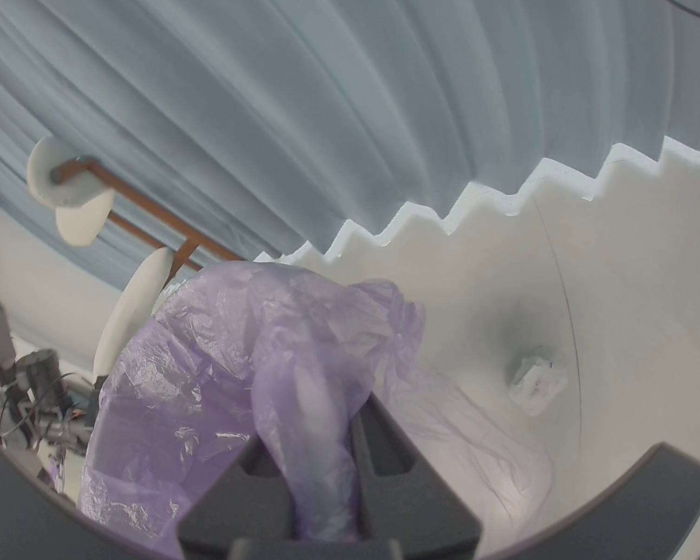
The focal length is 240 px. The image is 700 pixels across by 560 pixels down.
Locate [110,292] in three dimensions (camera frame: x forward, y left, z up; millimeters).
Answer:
(1975, 2722, -200)

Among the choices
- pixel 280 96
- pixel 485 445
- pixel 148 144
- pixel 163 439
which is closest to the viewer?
pixel 163 439

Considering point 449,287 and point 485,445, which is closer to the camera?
point 485,445

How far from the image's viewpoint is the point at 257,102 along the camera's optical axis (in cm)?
39.2

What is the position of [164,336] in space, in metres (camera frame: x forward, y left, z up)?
(0.150, 0.140, -0.046)

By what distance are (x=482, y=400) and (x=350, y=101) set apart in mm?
645

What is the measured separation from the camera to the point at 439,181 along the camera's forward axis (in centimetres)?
52.2

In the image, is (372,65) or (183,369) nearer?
(183,369)

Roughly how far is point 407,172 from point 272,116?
332mm

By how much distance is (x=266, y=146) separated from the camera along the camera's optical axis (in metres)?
0.512

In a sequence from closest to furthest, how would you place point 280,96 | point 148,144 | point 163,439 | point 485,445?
1. point 163,439
2. point 485,445
3. point 280,96
4. point 148,144

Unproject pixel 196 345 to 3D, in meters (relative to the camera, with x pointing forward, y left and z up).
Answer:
(0.156, 0.113, -0.050)

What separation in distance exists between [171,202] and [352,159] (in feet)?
2.165

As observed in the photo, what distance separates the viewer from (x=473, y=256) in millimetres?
531

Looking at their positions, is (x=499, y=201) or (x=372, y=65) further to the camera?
(x=499, y=201)

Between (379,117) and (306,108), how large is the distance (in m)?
0.150

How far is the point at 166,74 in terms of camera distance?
0.307 metres

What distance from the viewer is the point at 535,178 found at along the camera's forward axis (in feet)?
1.674

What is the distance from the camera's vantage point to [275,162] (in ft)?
1.799

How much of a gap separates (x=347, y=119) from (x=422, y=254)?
0.375m

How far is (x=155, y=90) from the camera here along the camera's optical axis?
0.313m

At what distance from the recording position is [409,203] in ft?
2.283

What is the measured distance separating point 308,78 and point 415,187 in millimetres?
357
